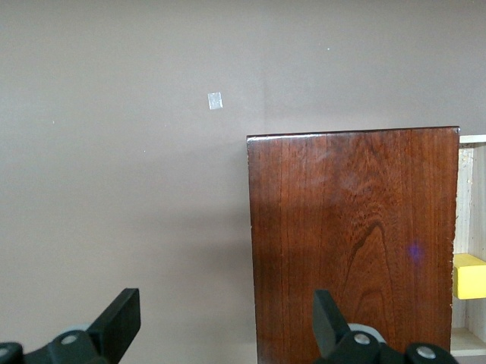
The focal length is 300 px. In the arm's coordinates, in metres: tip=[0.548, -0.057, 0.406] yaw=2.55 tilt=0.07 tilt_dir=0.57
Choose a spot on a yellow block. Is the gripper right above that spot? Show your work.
Yellow block: at (469, 268)
Spot straight below the gripper: (246, 184)
Error right in the picture ≈ 0.320 m
Error up in the picture ≈ -0.100 m
Picture right, in the arm's axes = (cos(yaw), sin(yaw)) = (cos(2.55), sin(2.55)) = (-0.830, 0.558)
Picture up, in the arm's axes = (-sin(yaw), cos(yaw)) = (-0.558, -0.830)
Move = error right * picture right + error up * picture up = 0.320 * (-0.830, 0.558) + (-0.100) * (-0.558, -0.830) = (-0.210, 0.262) m
New position = tip + move = (0.548, -0.057) + (-0.210, 0.262) = (0.338, 0.205) m
Distance to move = sqrt((-0.210)^2 + 0.262^2) = 0.336 m
Lined up (within 0.02 m)? 0.336 >= 0.02, so no
